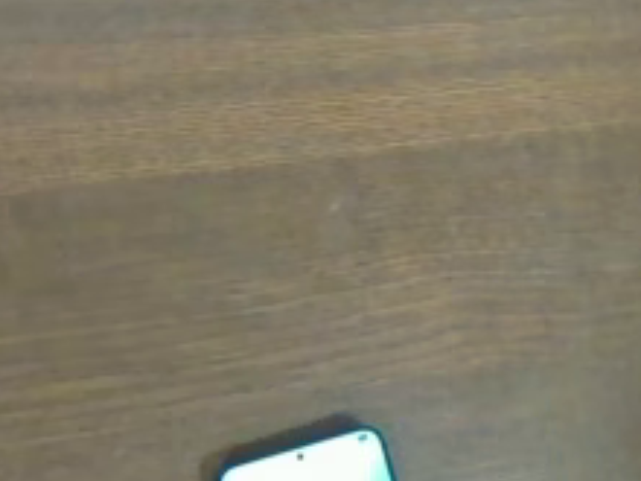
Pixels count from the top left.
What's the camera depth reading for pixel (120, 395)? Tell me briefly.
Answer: The distance between the lens and pixel (120, 395) is 397 mm.
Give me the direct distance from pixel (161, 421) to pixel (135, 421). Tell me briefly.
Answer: Pixel (161, 421) and pixel (135, 421) are 11 mm apart.
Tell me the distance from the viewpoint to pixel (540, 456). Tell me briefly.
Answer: Looking through the camera, pixel (540, 456) is about 434 mm away.
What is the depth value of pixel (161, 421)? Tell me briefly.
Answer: The z-distance from the camera to pixel (161, 421) is 398 mm.
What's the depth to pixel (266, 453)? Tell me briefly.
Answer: From the lens, pixel (266, 453) is about 403 mm away.
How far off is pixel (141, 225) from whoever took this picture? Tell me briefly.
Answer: The camera sees pixel (141, 225) at a depth of 416 mm.
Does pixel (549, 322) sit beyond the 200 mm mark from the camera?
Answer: Yes.
